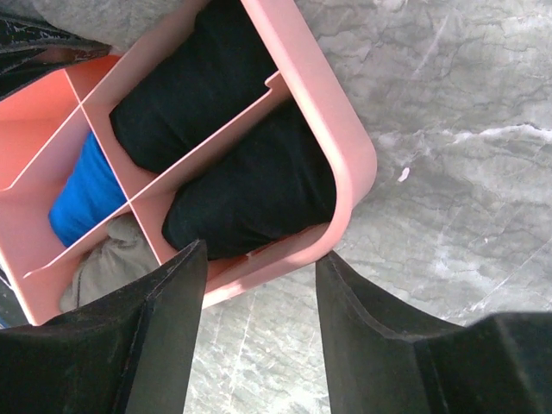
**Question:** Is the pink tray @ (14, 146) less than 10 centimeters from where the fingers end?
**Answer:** nope

